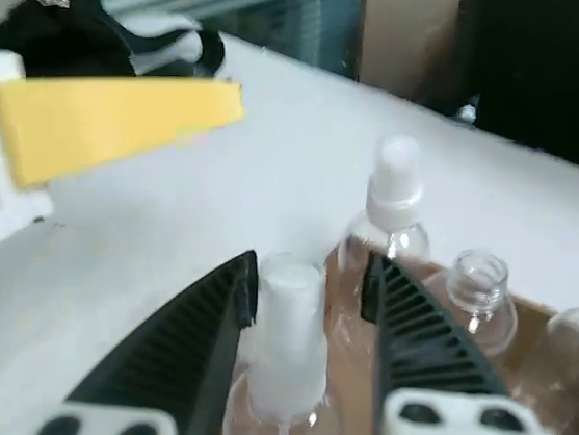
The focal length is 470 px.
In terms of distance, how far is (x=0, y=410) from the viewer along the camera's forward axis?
27.8 centimetres

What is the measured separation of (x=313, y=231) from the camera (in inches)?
15.95

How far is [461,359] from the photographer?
0.093 m

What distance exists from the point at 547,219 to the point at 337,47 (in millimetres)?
877

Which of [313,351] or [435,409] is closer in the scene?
[435,409]

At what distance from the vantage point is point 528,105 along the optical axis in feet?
1.863

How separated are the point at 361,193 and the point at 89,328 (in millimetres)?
260

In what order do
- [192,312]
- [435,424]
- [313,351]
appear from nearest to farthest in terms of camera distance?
1. [435,424]
2. [192,312]
3. [313,351]

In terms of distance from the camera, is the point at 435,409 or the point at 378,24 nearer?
the point at 435,409

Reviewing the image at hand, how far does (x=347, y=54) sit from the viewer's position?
3.965ft

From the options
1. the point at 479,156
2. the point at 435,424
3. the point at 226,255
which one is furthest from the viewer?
the point at 479,156

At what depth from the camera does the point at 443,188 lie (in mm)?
453

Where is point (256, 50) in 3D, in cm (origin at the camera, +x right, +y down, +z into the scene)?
(-5.2, -26.3, 73.7)

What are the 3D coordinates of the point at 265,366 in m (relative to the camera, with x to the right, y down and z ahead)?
(-0.008, 0.048, 0.151)

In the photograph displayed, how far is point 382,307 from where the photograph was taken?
113mm

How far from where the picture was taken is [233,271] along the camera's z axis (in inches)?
5.06

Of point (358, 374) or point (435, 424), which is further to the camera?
point (358, 374)

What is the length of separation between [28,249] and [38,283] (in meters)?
0.043

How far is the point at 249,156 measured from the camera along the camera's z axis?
499mm

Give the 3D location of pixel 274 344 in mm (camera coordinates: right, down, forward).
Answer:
(-4, 39, 146)

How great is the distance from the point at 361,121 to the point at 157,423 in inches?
20.50

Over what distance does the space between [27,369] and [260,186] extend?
24.2cm

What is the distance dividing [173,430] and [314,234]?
32.9 centimetres
